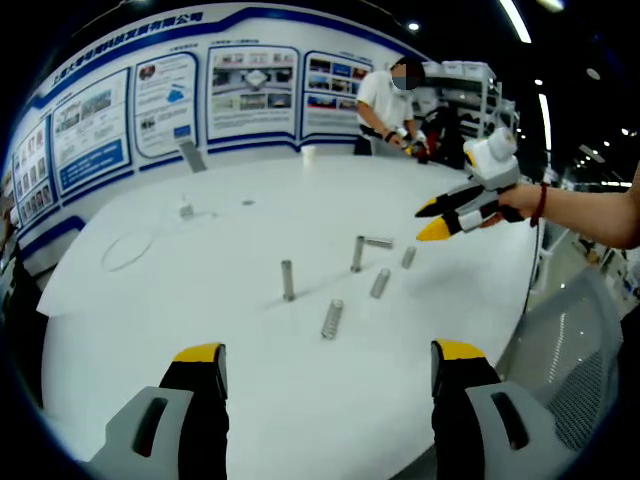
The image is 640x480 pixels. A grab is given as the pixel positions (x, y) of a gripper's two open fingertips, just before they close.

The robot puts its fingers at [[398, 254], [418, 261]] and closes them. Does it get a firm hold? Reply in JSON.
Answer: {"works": true}

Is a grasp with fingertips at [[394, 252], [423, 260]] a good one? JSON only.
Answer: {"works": true}

